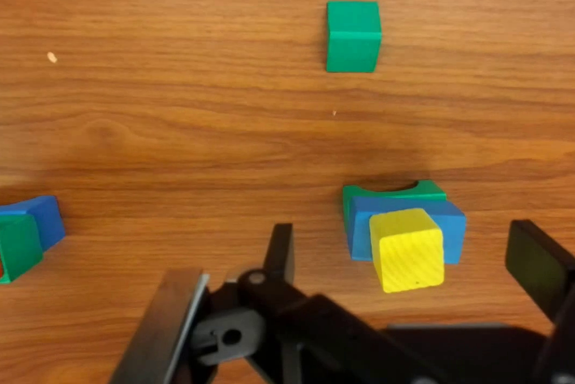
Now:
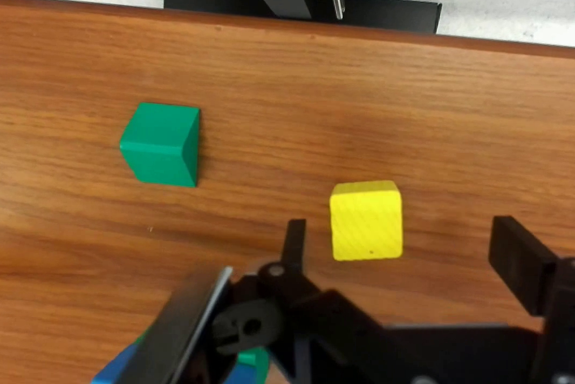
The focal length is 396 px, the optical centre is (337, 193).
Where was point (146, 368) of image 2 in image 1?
on the gripper
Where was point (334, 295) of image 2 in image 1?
on the gripper
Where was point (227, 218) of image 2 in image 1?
[398, 96]
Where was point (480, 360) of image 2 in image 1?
on the gripper
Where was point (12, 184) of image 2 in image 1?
[211, 87]
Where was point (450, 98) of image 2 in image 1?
out of view
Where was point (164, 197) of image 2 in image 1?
[345, 84]
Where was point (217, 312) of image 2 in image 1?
on the gripper
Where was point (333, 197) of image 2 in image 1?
moved
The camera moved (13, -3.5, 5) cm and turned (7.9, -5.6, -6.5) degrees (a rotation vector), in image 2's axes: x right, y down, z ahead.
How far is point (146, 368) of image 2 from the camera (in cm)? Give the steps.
Match in image 1: it moves with the camera, so can't triangulate
Estimated depth ≈ 8.1 cm
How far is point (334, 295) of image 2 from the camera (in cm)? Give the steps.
Match in image 1: it moves with the camera, so can't triangulate
Estimated depth ≈ 9.9 cm
